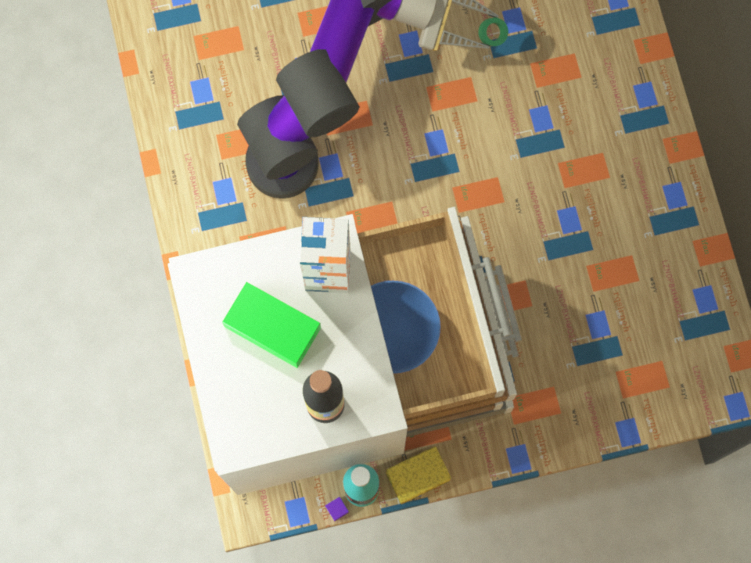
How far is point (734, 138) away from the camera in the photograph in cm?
268.5

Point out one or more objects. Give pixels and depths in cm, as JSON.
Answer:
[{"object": "box", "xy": [325, 254], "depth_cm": 230.0}, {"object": "bottle", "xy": [323, 396], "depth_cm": 226.8}]

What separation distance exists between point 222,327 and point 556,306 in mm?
670

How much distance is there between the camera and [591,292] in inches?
111.54

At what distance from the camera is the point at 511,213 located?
2866mm

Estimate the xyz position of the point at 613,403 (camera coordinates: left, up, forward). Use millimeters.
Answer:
(-424, -216, 2788)

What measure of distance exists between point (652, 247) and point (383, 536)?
0.969 metres

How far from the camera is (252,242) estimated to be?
8.214 ft

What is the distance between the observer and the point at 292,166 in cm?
273.4

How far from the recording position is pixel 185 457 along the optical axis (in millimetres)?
3458

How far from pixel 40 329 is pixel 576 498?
4.112ft

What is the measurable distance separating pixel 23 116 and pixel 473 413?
4.945ft

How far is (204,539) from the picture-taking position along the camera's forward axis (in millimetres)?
3418

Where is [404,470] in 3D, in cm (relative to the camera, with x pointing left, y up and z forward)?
(-5.1, -32.8, 272.1)

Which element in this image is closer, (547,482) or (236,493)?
(236,493)

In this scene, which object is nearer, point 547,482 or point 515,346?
point 515,346

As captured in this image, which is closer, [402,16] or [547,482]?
[402,16]

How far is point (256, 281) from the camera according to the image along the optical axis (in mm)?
2490
